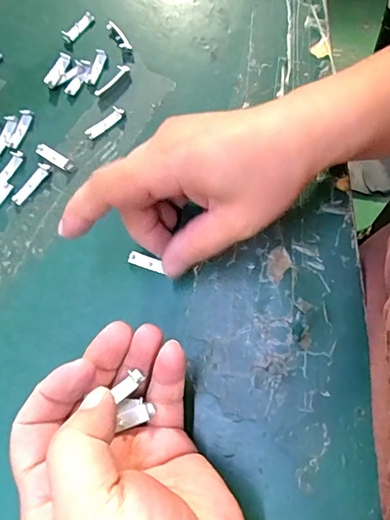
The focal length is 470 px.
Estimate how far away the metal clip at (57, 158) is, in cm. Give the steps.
Edge pixels: (36, 147), (73, 169)
Real span ≈ 2.8 cm
Apparent span = √((73 − 36)² + (169 − 147)²) = 43 px
Depth = focal length × real span ÷ apparent span = 470 × 2.8 ÷ 43 = 30.6 cm
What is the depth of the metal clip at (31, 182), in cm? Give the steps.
Edge pixels: (47, 165), (15, 205)
Real span ≈ 3.3 cm
Apparent span = √((47 − 15)² + (205 − 165)²) = 51 px
Depth = focal length × real span ÷ apparent span = 470 × 3.3 ÷ 51 = 30.4 cm
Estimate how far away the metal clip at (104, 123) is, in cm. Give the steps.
Edge pixels: (88, 139), (123, 109)
Real span ≈ 3.1 cm
Apparent span = √((123 − 88)² + (139 − 109)²) = 46 px
Depth = focal length × real span ÷ apparent span = 470 × 3.1 ÷ 46 = 31.7 cm
